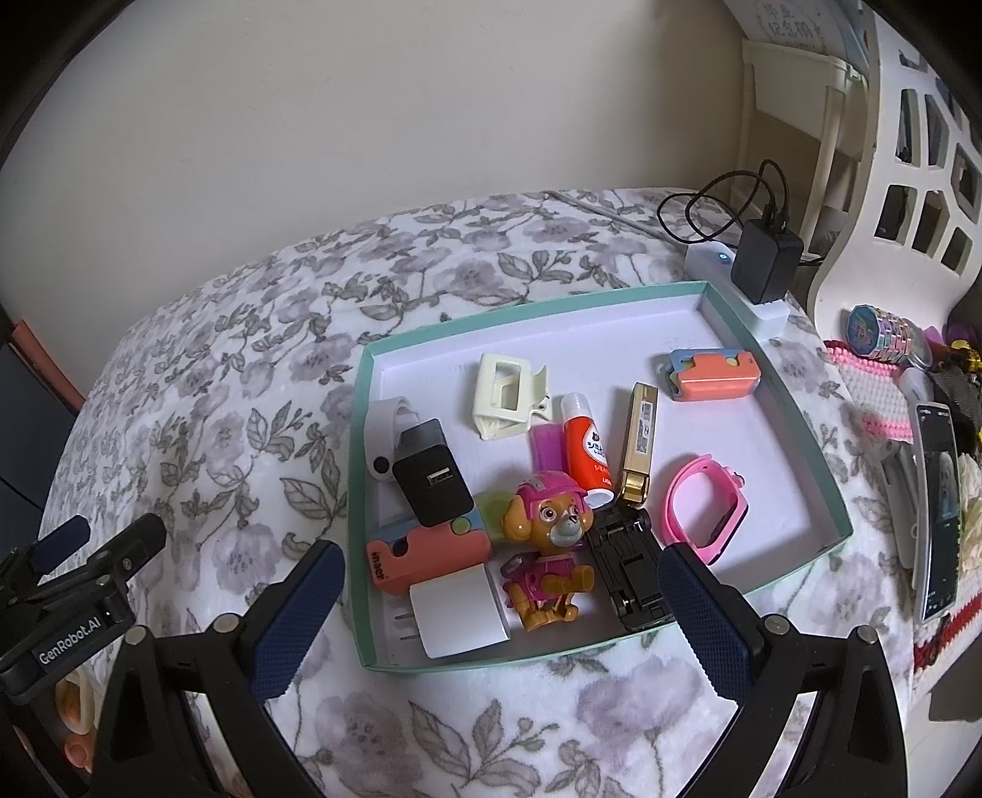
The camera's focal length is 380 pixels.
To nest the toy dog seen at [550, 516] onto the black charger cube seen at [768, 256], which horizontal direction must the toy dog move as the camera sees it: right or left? right
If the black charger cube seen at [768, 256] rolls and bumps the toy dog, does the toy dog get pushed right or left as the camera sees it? left
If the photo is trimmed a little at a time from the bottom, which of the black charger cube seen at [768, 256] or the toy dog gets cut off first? the toy dog
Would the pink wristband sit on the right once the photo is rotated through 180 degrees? no
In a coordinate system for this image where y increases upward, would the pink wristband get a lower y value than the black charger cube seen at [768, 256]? yes
